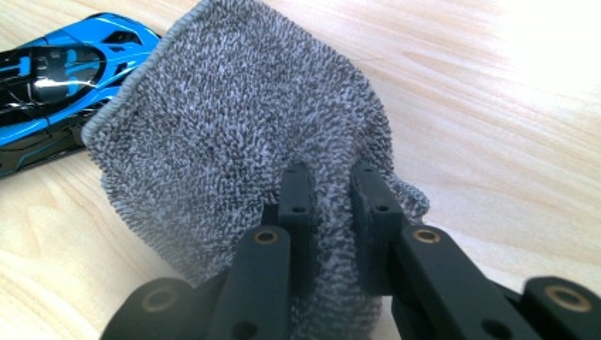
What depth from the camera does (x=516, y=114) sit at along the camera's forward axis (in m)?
0.147

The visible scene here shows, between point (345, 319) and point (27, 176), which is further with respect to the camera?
point (27, 176)

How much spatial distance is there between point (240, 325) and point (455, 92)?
0.500ft

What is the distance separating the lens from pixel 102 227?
14.9 cm

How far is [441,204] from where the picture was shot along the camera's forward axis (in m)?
0.136

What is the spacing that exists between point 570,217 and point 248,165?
0.443ft

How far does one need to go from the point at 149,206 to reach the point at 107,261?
0.066m

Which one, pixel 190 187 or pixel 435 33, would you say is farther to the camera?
pixel 435 33

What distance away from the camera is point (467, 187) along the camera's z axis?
0.451 ft

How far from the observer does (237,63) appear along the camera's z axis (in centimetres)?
11.8

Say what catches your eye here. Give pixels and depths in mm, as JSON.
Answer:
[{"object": "grey cloth", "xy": [243, 119], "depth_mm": 107}]

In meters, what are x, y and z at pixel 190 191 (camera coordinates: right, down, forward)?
(-0.036, 0.007, 0.101)

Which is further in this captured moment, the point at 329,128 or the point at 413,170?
the point at 413,170

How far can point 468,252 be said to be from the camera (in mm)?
128

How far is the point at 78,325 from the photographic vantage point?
0.134 metres

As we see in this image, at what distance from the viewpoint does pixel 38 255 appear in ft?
0.484

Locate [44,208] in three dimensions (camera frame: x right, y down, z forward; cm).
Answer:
(-13.1, 2.0, 15.6)

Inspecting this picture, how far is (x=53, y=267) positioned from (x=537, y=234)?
21.8 cm
